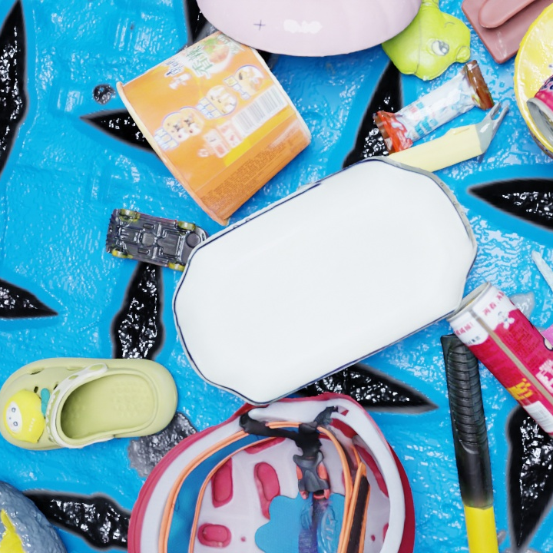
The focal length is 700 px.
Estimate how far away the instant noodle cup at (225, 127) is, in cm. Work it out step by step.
Endpoints: (174, 54), (264, 185)
Physical size: about 13.9 cm
Size in the image = sqrt((264 - 174)^2 + (185 - 54)^2) = 159 px
Depth = focal length * physical size / size in the image = 700 * 13.9 / 159 = 61.2 cm
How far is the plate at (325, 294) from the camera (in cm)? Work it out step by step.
Endpoints: (185, 352), (465, 212)
Physical size: about 27.2 cm
Size in the image = sqrt((465 - 185)^2 + (352 - 212)^2) = 313 px
Depth = focal length * physical size / size in the image = 700 * 27.2 / 313 = 60.8 cm
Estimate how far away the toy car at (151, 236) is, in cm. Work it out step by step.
Endpoints: (110, 216), (207, 237)
Physical size: about 9.6 cm
Size in the image = sqrt((207 - 110)^2 + (237 - 216)^2) = 99 px
Depth = focal length * physical size / size in the image = 700 * 9.6 / 99 = 67.9 cm
